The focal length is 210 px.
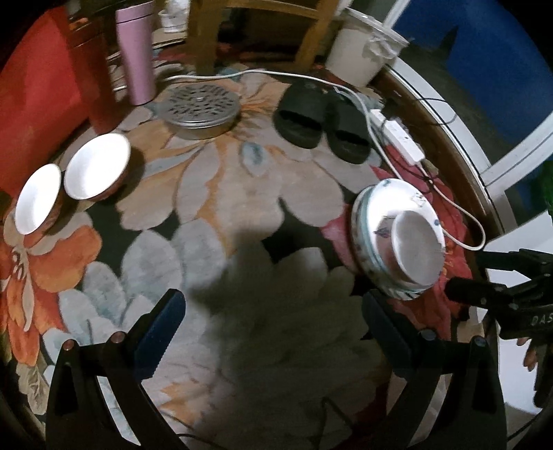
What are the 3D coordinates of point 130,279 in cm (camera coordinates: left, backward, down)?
(17.7, -21.0, 6.0)

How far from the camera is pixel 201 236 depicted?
0.254m

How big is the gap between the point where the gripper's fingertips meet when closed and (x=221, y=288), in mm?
130

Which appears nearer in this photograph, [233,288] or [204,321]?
[204,321]

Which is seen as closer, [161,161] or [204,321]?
[204,321]

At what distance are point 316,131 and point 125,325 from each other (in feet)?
1.398

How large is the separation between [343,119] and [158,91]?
0.391 meters

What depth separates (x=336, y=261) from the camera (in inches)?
11.45

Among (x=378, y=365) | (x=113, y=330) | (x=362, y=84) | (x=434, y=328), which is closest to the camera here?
(x=113, y=330)

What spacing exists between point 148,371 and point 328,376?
0.243 metres

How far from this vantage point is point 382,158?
0.420 m

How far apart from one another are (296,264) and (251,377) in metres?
0.155

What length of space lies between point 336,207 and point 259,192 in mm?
123

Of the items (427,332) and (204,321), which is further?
(204,321)

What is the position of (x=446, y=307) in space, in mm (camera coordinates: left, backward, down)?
(-357, -316, 161)

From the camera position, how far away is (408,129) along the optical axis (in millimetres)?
539

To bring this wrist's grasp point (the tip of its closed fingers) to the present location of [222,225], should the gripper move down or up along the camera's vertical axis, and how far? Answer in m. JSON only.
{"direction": "up", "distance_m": 0.042}

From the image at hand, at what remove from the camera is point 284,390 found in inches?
8.17

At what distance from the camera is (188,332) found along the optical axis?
209 mm

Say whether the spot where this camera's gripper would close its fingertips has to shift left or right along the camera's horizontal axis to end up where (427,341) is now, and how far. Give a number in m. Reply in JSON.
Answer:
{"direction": "right", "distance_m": 0.062}

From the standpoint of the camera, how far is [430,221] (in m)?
0.314

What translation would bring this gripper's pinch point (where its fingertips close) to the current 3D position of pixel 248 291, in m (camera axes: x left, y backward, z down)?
(0.032, -0.115, 0.038)

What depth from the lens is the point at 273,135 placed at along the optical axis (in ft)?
1.153

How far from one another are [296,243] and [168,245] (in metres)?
0.168

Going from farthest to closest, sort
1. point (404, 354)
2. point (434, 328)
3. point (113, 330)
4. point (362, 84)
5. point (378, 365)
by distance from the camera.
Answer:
point (362, 84), point (434, 328), point (378, 365), point (113, 330), point (404, 354)

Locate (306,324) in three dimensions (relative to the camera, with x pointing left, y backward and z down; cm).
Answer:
(-3.9, -24.8, 11.8)

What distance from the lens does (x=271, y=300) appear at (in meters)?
0.248
